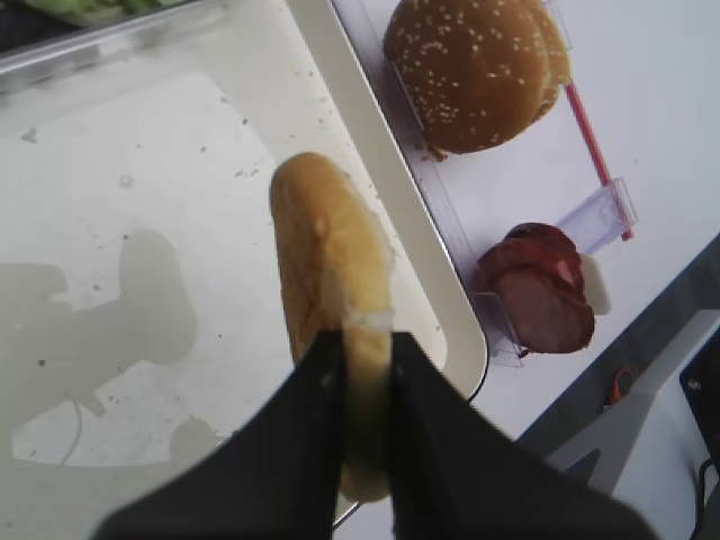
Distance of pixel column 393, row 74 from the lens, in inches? 11.7 inches
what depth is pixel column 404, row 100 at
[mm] 293 millimetres
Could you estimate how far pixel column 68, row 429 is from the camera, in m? 0.223 metres
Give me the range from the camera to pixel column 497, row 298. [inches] 12.1 inches
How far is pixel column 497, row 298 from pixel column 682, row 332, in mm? 228 millimetres
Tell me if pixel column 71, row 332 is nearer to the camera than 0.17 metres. Nope
